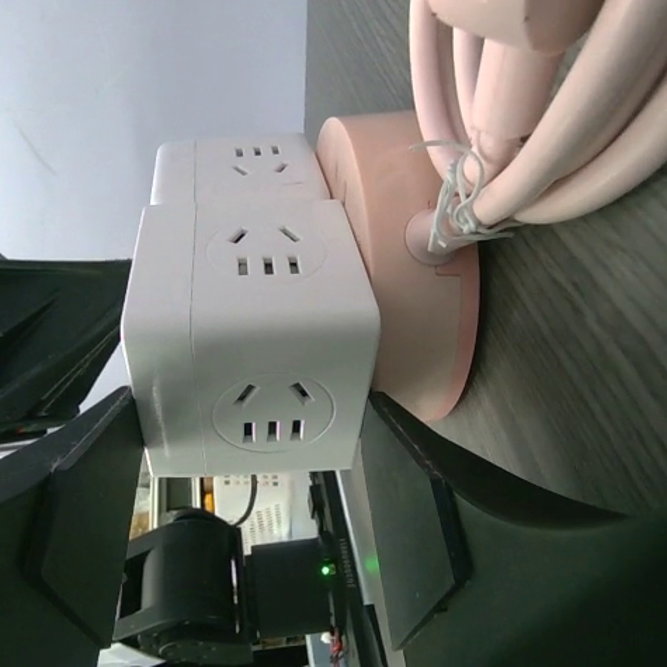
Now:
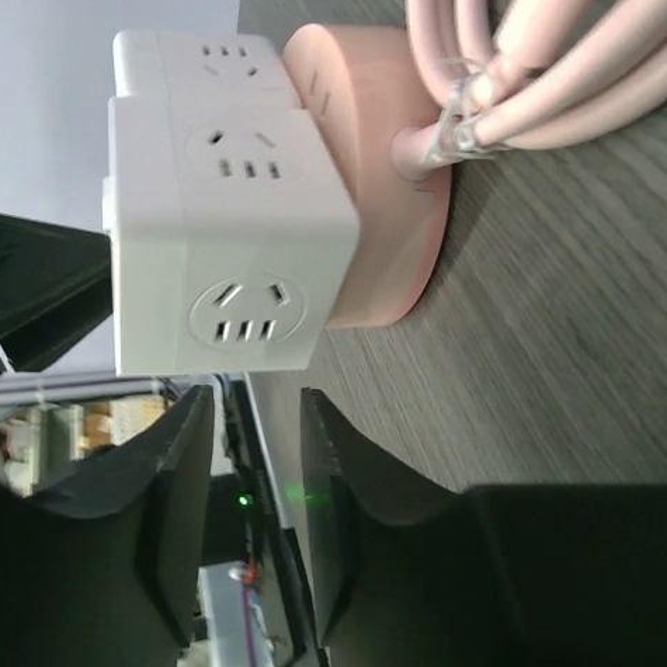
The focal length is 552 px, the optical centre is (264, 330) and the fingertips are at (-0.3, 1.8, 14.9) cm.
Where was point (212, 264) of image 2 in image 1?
[225, 366]
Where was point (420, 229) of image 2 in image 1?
[452, 316]
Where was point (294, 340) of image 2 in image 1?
[330, 439]
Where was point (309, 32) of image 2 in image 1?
[330, 126]
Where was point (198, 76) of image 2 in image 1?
[228, 178]
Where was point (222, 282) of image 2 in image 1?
[238, 384]
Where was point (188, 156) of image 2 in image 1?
[207, 258]
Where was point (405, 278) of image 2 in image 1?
[445, 370]
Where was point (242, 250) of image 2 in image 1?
[254, 351]
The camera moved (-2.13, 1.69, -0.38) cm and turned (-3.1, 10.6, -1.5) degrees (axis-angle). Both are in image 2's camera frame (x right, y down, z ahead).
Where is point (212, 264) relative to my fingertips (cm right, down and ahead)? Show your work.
In image 1: (225, 366)
Lens distortion: small
Without the rotation = (225, 366) rotated by (3.1, -10.6, 1.5) degrees = (119, 334)
Parallax in x = 119 - 212 = -93 px
Pixels from centre = 119 - 264 = -145 px
Depth = (focal length * move right - pixels from centre * move ahead) / parallax = (552 * (-2.13) - (-145) * (-0.38)) / (-93) = (-1175.76 - 55.1) / (-93) = -1230.86 / (-93) = 13.2 cm
Right of the camera = (x - centre x) * depth / focal length = (212 - 264) * 13.2 / 552 = -1.2 cm
Down from the camera = (y - centre y) * depth / focal length = (264 - 330) * 13.2 / 552 = -1.6 cm
Offset = (right, down, depth) - fingertips = (-1.2, -1.6, 13.2) - (-0.3, 1.8, 14.9) = (-0.9, -3.4, -1.7) cm
Between the fingers? no
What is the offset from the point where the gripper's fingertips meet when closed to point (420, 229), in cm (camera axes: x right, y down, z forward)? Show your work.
In image 1: (452, 316)
Lens distortion: small
Without the rotation = (452, 316) rotated by (3.1, -10.6, 1.5) degrees = (345, 291)
Parallax in x = 345 - 420 = -75 px
Pixels from centre = 345 - 264 = 81 px
Depth = (focal length * move right - pixels from centre * move ahead) / parallax = (552 * (-2.13) - 81 * (-0.38)) / (-75) = (-1175.76 - (-30.78)) / (-75) = -1144.98 / (-75) = 15.3 cm
Right of the camera = (x - centre x) * depth / focal length = (420 - 264) * 15.3 / 552 = 4.3 cm
Down from the camera = (y - centre y) * depth / focal length = (229 - 330) * 15.3 / 552 = -2.8 cm
Offset = (right, down, depth) - fingertips = (4.3, -2.8, 15.3) - (-0.3, 1.8, 14.9) = (4.6, -4.6, 0.4) cm
Between the fingers? no
